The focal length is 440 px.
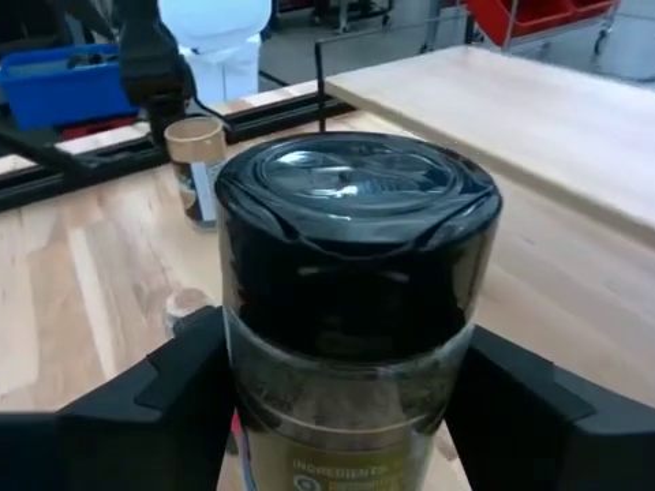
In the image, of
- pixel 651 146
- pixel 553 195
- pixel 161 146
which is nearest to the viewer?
pixel 553 195

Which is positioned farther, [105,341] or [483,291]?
[483,291]

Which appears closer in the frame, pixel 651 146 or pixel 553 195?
pixel 553 195

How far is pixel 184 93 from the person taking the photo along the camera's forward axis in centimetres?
58.1

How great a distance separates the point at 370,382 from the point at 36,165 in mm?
679

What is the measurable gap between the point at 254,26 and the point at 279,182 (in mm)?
1915

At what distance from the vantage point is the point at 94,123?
5.789 feet

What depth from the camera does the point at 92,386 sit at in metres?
0.33

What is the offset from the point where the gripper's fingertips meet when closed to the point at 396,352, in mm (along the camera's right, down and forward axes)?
(7, -4, -48)

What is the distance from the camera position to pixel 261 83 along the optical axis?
10.443 ft

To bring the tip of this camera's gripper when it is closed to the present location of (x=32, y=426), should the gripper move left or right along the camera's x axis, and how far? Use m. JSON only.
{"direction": "left", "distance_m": 0.025}

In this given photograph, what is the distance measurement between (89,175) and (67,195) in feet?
0.13

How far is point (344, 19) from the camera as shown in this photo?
4.29 metres

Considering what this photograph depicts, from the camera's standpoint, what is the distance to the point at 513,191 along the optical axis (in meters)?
0.54

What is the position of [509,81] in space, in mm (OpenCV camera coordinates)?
(166, -151, 418)

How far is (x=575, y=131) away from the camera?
32.4cm

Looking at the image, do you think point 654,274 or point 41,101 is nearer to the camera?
point 654,274

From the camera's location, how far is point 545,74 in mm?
428

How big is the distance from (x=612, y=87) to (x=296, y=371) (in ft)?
1.44

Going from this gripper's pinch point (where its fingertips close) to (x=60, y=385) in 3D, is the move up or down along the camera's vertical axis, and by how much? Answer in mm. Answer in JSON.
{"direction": "down", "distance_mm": 90}

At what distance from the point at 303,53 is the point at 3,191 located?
3.65m

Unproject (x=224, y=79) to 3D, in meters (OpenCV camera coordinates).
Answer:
(-0.438, -0.699, 1.834)

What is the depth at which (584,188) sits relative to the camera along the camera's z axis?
0.860ft

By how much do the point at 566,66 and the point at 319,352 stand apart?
391.1cm

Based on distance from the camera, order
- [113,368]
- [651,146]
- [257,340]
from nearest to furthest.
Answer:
[257,340]
[651,146]
[113,368]

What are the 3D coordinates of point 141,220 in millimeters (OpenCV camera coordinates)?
(-222, -30, 509)

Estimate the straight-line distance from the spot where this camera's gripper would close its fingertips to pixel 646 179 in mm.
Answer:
249
